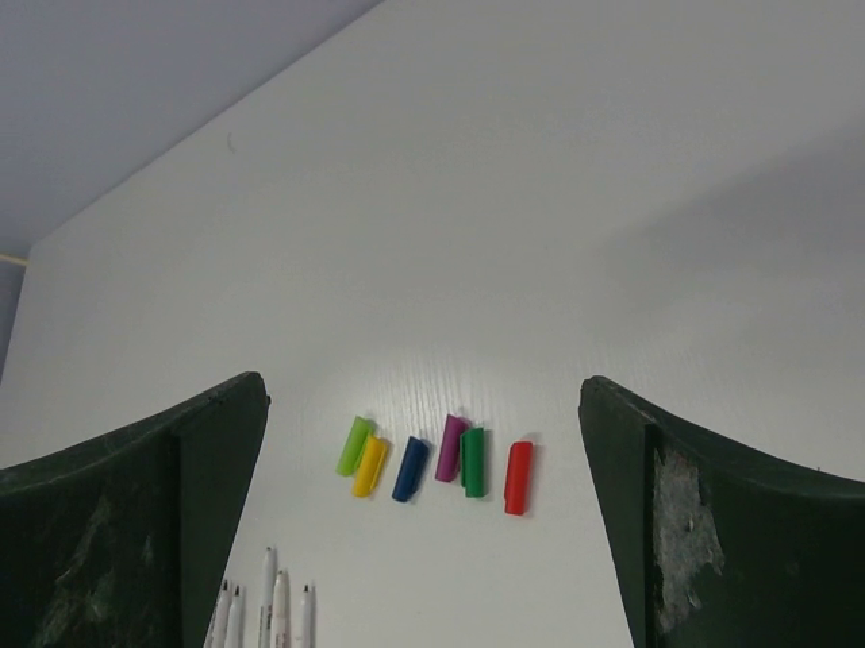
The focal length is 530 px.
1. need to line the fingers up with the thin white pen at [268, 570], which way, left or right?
left
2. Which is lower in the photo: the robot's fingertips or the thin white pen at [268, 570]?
the thin white pen at [268, 570]
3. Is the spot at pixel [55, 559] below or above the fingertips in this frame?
below
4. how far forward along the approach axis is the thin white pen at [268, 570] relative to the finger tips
2.3 cm
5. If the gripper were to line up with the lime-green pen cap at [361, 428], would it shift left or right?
left
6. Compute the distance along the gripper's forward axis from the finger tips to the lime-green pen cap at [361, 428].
9.8 cm
